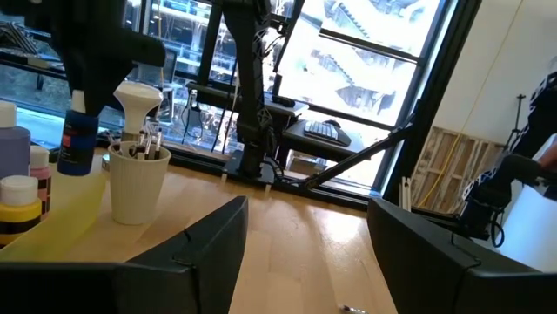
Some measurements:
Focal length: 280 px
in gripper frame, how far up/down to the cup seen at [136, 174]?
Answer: Down 9.5 cm.
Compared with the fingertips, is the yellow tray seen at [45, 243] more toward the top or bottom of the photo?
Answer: Bottom.
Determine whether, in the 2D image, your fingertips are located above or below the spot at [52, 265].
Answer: Above.
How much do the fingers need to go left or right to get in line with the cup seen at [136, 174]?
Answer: Left 21.0 cm.
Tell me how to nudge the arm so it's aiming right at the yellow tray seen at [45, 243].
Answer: Left 25.5 cm; down 12.5 cm.
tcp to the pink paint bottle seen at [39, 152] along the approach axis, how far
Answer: 22.0 cm.
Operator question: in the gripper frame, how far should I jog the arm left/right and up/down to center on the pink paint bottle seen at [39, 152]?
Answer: Left 30.1 cm; down 5.0 cm.
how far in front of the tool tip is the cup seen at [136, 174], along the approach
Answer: 25.6 cm.
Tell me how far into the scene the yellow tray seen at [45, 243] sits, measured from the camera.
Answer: 28.9 cm.
